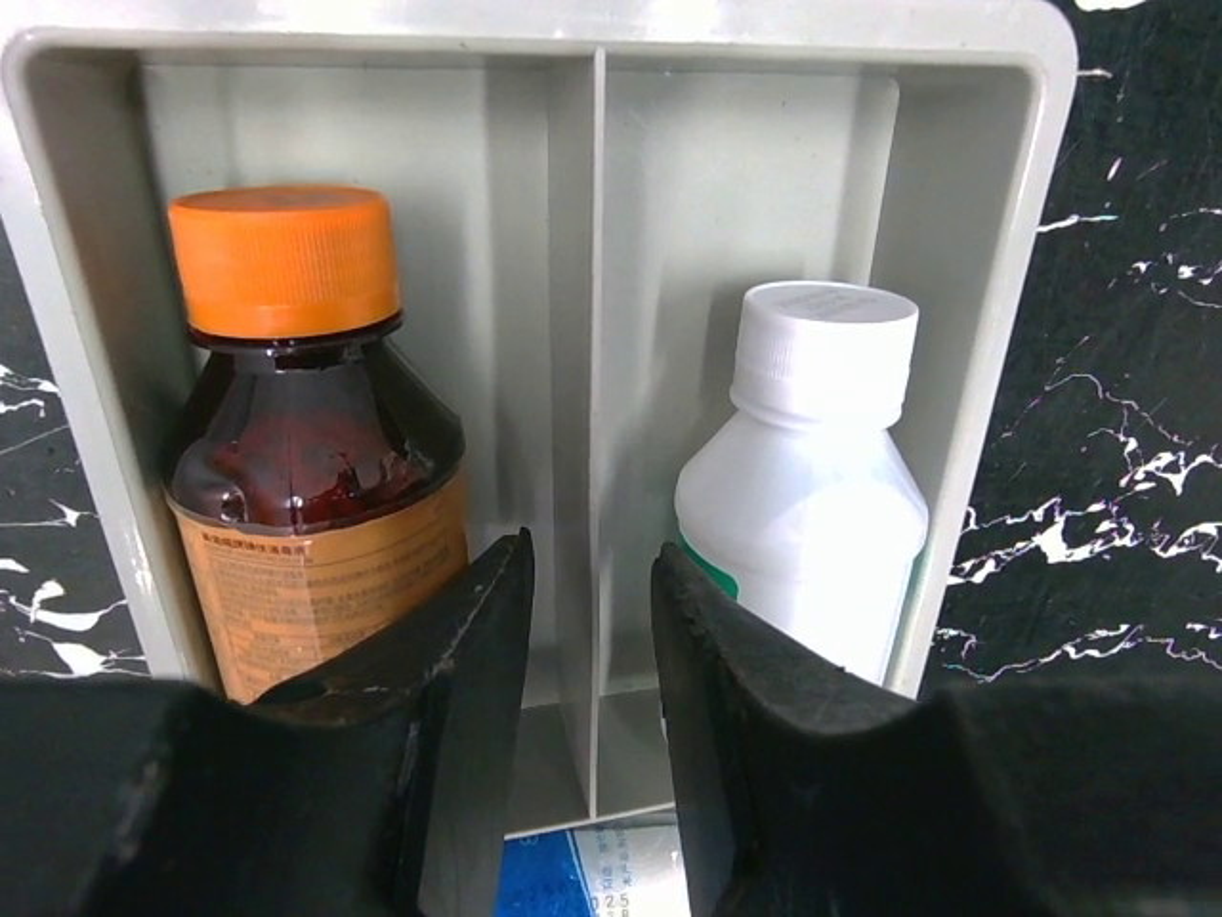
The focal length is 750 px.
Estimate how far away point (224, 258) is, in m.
0.09
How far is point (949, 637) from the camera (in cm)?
20.9
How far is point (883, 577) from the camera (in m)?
0.13
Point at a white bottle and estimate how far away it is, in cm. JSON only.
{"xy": [799, 507], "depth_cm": 12.3}
